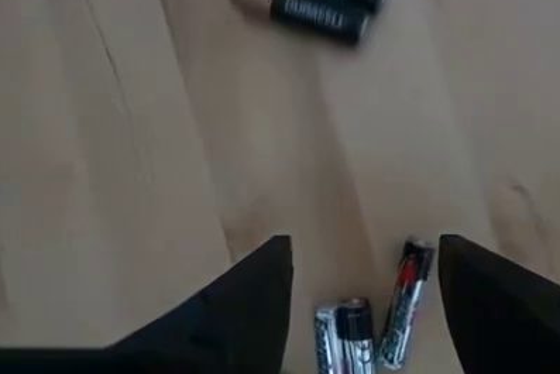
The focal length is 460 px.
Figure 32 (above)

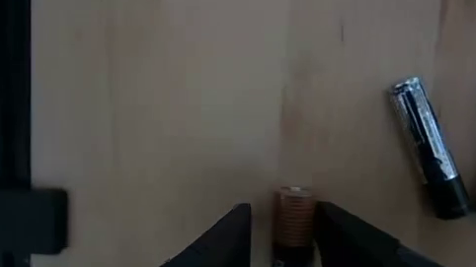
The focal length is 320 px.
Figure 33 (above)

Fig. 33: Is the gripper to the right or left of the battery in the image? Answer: left
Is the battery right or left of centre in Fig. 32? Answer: right
